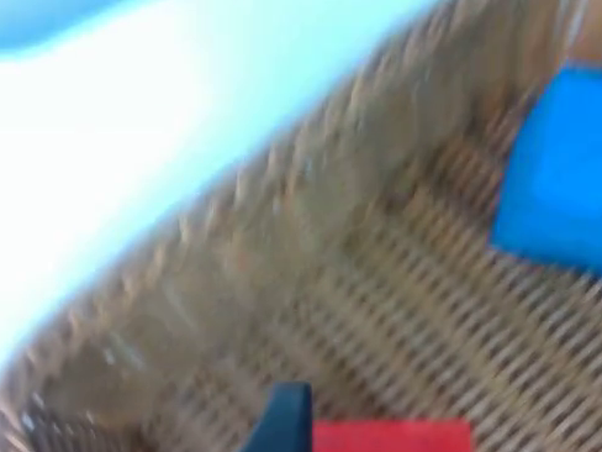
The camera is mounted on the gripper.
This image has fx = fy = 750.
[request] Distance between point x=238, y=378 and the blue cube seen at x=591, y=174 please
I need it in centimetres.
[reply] 14.1 centimetres.
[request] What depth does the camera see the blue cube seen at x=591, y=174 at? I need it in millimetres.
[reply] 247 millimetres.
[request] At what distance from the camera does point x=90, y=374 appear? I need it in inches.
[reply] 9.4 inches.
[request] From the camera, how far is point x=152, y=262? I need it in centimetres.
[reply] 23.5 centimetres.
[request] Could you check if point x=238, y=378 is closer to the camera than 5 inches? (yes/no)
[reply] No.
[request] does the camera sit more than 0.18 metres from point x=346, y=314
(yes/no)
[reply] Yes.
